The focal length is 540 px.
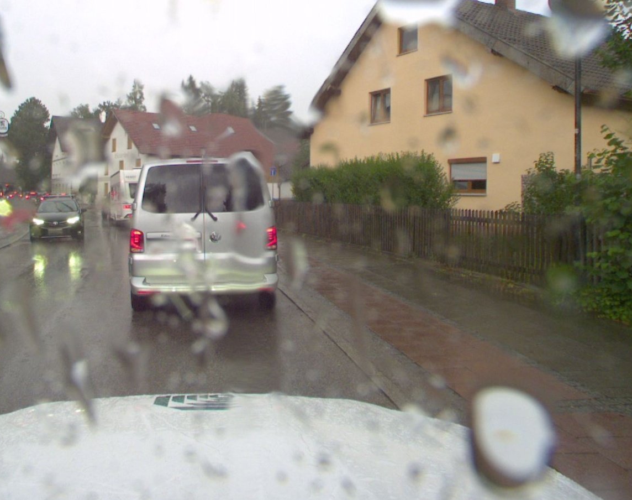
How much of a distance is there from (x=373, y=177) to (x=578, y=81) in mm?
6361

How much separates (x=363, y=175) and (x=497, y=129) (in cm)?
514

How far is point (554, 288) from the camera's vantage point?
25.3 feet

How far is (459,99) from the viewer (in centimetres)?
1753

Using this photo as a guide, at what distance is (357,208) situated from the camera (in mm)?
13766

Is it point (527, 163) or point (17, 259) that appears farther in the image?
point (527, 163)

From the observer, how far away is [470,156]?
57.1 feet

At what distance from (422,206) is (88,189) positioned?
5211cm

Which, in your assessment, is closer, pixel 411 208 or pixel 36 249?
pixel 411 208

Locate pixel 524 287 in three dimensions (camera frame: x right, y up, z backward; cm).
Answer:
(271, -45, -836)

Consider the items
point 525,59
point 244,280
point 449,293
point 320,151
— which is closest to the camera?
point 244,280

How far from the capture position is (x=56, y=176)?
71597 millimetres

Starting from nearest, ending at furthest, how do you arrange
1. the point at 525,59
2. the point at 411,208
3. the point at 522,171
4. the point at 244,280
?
1. the point at 244,280
2. the point at 411,208
3. the point at 525,59
4. the point at 522,171

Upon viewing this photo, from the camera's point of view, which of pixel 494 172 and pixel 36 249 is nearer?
pixel 36 249

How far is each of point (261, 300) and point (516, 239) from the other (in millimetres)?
4162

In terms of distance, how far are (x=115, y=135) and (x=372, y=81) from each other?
3656 cm

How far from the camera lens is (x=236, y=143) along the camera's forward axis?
167 feet

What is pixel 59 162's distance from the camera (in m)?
70.1

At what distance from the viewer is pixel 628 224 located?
6644 mm

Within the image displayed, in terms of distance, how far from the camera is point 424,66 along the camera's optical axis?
60.6 ft

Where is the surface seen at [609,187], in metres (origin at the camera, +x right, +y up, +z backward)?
(3.24, 0.76, -7.13)

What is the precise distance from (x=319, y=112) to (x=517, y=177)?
29.8 ft

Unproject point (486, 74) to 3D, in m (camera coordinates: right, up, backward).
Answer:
(4.74, 5.10, -16.79)
